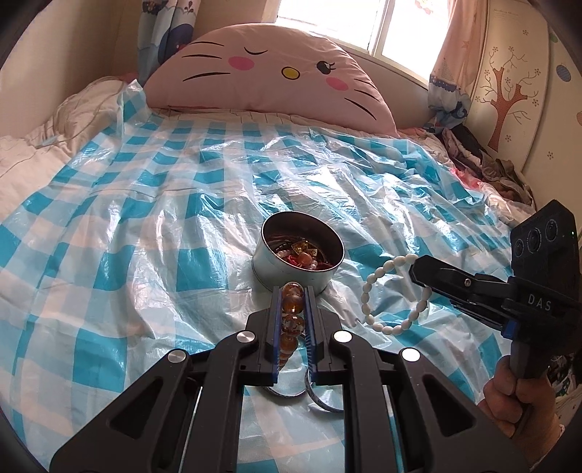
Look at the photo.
> farther from camera: the round metal tin at column 298, row 255 or the point at column 438, row 380?
a) the round metal tin at column 298, row 255
b) the point at column 438, row 380
a
> How distant is the point at column 354, row 229 from the blue-checked plastic sheet at column 146, row 218?
a) 163 millimeters
b) 293 millimeters
c) 91 millimeters
d) 527 millimeters
b
> Which lies at the greater depth: the large pink cat-face pillow at column 269, row 80 or the blue-checked plastic sheet at column 146, row 218?
a) the blue-checked plastic sheet
b) the large pink cat-face pillow
b
> I'm trying to tell which is farther from the camera, the point at column 139, row 349 or the point at column 191, row 163.
a) the point at column 191, row 163
b) the point at column 139, row 349
a
